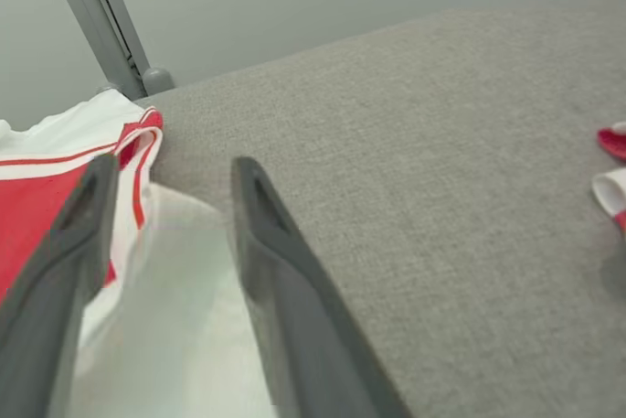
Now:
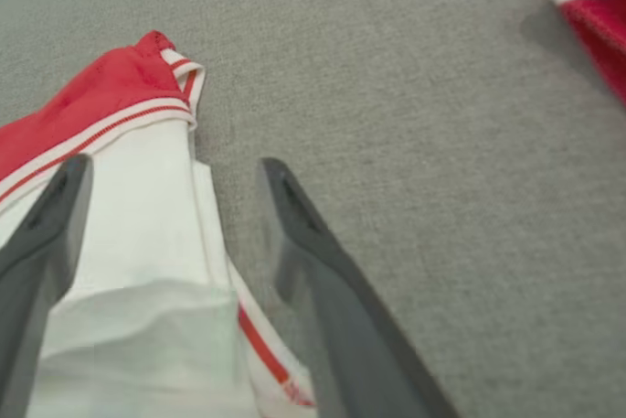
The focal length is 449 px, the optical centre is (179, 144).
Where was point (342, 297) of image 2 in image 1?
on the gripper
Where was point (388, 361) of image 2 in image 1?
on the gripper
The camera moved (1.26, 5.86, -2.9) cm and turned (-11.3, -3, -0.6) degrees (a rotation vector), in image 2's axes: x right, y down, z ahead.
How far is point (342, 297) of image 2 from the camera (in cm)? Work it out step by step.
Same point in image 1: it moves with the camera, so can't triangulate
Estimated depth ≈ 7.2 cm
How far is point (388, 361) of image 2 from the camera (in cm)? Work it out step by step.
Same point in image 1: it moves with the camera, so can't triangulate
Estimated depth ≈ 6.1 cm
